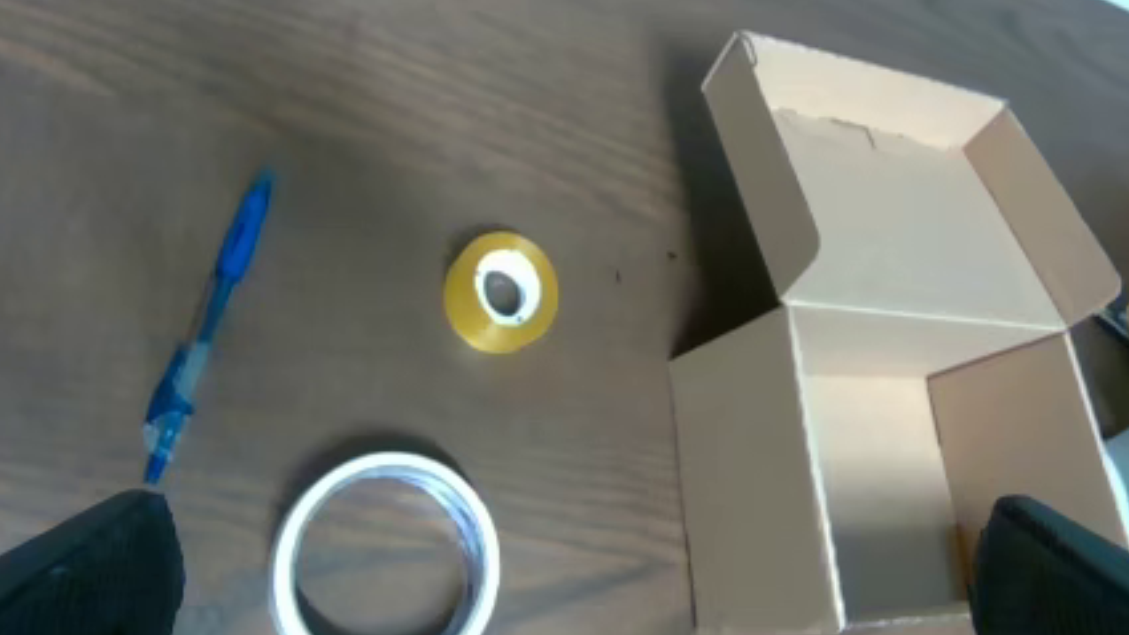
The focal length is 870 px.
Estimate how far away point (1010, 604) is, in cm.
8.9
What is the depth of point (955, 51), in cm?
68.0
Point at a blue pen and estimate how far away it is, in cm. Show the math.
Location: (171, 402)
Edge pixels: (148, 457), (271, 180)
Span in the image = sqrt((271 - 148)^2 + (457 - 180)^2) = 303 px
Physical span: about 12.9 cm
Depth = focal length * physical span / span in the image = 870 * 12.9 / 303 = 37.0 cm
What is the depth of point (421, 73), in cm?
46.0
